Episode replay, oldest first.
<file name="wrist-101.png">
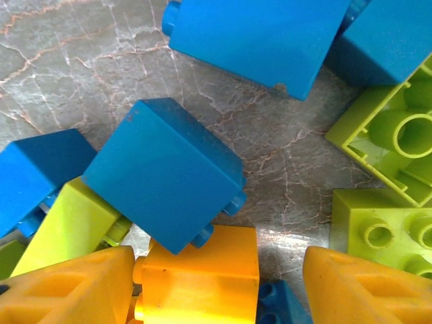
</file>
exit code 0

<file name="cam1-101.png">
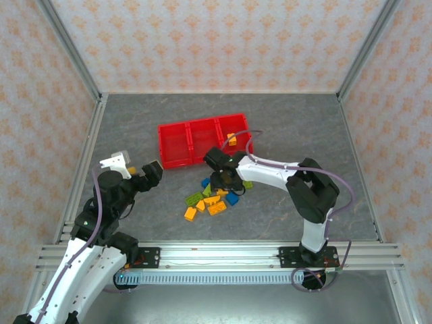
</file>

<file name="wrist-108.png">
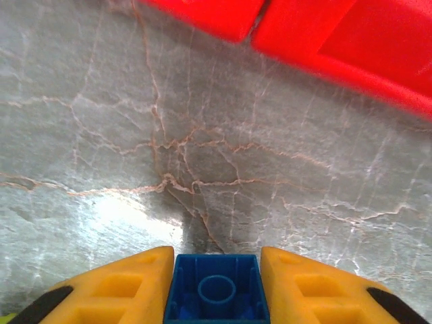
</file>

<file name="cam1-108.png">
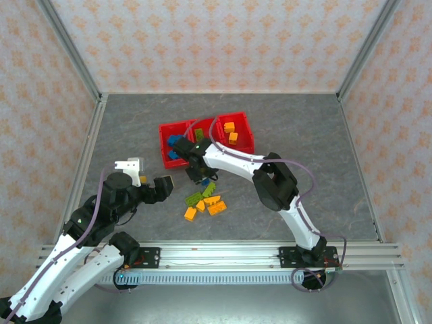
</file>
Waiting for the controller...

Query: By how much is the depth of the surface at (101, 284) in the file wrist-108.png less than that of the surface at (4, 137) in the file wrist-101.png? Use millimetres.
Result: 45 mm.
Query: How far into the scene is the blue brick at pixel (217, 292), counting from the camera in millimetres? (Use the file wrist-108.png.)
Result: 98 mm.
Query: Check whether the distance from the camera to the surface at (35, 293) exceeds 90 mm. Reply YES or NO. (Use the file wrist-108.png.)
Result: YES.
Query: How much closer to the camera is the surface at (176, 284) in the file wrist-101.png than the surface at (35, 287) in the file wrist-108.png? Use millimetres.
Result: 37 mm.
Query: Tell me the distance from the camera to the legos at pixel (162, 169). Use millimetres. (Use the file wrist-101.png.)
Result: 76 mm.
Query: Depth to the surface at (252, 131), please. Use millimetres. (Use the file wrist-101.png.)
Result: 102 mm.
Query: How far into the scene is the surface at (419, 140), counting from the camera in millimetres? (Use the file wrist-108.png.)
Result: 111 mm.
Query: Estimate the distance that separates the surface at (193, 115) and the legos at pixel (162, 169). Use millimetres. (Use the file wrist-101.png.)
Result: 34 mm.
